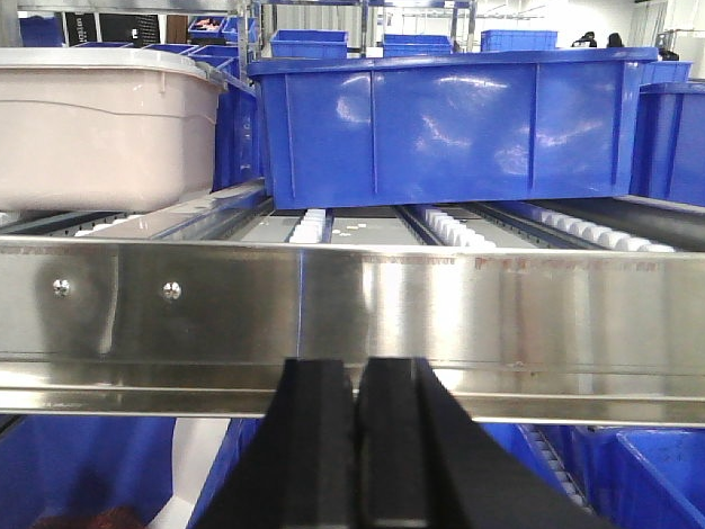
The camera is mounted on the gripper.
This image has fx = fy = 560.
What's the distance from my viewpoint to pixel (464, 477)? 75 millimetres
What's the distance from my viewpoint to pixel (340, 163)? 645 millimetres
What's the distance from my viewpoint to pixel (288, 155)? 640 millimetres
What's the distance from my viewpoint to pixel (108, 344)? 292 millimetres
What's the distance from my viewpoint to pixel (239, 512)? 71 millimetres
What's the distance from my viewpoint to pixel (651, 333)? 298 millimetres
